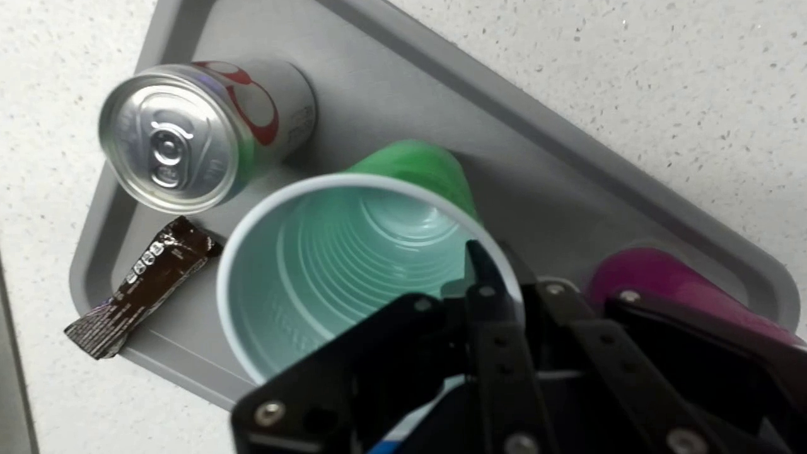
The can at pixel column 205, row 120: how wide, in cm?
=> Something like 5.0 cm.
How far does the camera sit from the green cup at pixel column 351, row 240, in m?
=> The depth is 0.225 m.
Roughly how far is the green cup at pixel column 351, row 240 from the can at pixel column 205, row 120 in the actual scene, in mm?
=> 86 mm or so.
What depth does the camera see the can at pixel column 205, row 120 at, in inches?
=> I'd estimate 6.6 in.
